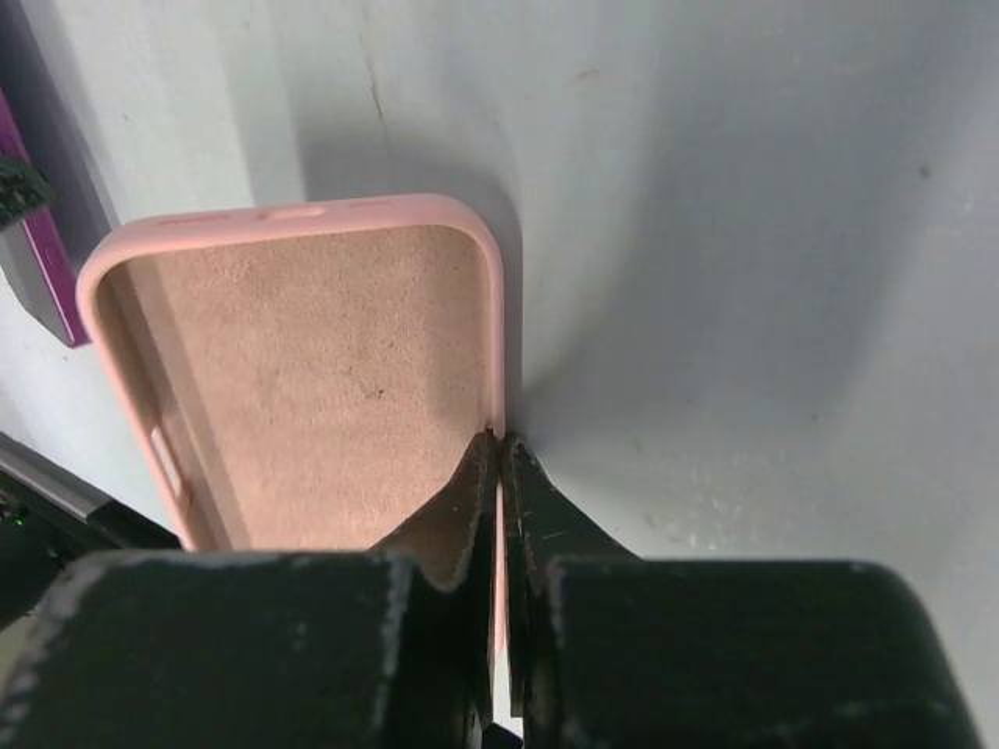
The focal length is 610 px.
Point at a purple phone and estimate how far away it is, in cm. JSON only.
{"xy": [36, 266], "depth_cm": 18.8}
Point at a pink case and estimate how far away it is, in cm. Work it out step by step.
Pixel: (238, 323)
Opposite edges: (118, 394), (501, 360)
Apparent size = sqrt((501 - 118)^2 + (394 - 360)^2) = 385 px
Physical size ≈ 8.7 cm
Depth = focal length * physical size / apparent size = 610 * 8.7 / 385 = 13.8 cm
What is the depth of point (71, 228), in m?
0.214
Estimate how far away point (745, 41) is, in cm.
8.5
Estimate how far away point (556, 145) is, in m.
0.107
